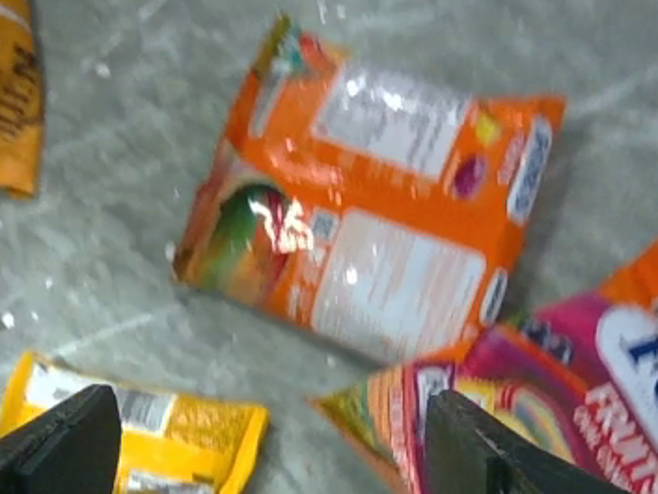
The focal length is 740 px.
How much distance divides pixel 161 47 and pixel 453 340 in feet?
0.726

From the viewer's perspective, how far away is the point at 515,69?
0.354m

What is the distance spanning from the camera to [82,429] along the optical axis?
117 millimetres

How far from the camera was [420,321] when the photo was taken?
30.6 centimetres

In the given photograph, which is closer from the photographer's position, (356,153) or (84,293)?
(356,153)

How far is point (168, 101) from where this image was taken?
15.19 inches

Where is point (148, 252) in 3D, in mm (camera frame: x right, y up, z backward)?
(-91, -3, -366)

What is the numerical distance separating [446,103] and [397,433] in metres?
0.137

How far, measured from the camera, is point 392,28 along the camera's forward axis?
0.371m

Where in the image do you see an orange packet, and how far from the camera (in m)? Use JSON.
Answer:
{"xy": [368, 189], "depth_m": 0.314}

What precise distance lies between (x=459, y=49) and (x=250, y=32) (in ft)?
0.350

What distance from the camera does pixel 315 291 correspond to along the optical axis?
1.044 ft

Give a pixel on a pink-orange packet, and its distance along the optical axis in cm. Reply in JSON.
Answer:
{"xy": [621, 412], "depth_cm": 27.2}

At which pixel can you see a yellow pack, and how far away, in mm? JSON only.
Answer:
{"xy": [137, 440], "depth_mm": 318}

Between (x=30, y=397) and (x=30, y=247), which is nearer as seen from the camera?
(x=30, y=397)

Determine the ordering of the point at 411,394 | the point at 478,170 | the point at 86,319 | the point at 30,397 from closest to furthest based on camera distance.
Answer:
the point at 411,394, the point at 478,170, the point at 30,397, the point at 86,319

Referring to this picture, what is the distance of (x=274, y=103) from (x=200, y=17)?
0.093 metres

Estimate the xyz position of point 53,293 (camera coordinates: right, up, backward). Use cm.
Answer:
(-14.2, -2.4, -37.0)

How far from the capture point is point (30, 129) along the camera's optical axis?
0.393 meters

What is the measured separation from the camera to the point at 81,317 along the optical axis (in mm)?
364
